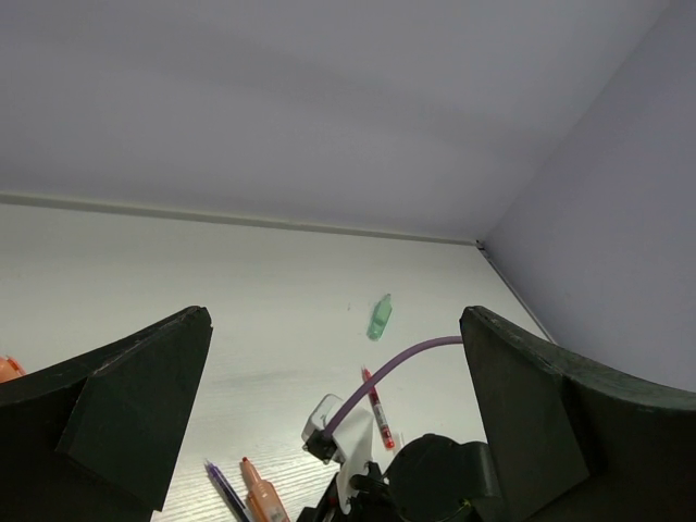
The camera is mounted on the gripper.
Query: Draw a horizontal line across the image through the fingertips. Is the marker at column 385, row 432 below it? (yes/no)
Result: yes
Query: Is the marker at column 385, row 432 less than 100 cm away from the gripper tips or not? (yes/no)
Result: yes
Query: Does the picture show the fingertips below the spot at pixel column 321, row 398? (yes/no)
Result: no
